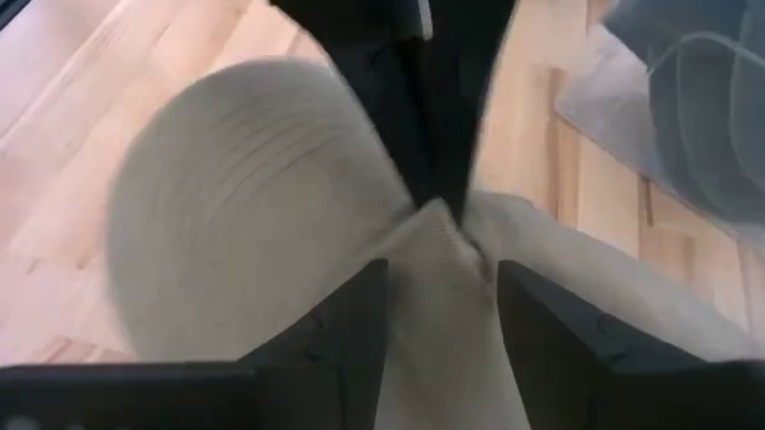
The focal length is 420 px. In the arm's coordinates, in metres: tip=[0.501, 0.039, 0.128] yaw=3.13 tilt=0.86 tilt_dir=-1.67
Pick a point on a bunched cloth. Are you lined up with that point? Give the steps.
Bunched cloth: pixel (442, 230)
Where the gripper would land if lowered straight down: (449, 277)
Offset right in the image ≈ -0.002 m
Offset up in the image ≈ 0.011 m
Image right, in the arm's axes = (cos(yaw), sin(yaw)) = (cos(3.13), sin(3.13)) = (-1.000, 0.012)
Image up, in the arm's axes = (-sin(yaw), cos(yaw)) = (-0.012, -1.000)
Move = offset right · image right + offset up · image up = -0.002 · (-1.000, 0.012) + 0.011 · (-0.012, -1.000) = (0.002, -0.011) m
New position = tip + move = (0.501, 0.039) + (0.002, -0.011) = (0.503, 0.028) m
Distance to move = √(0.002² + (-0.011)²) = 0.011 m
Lined up (within 0.02 m)? 0.011 < 0.02, so yes
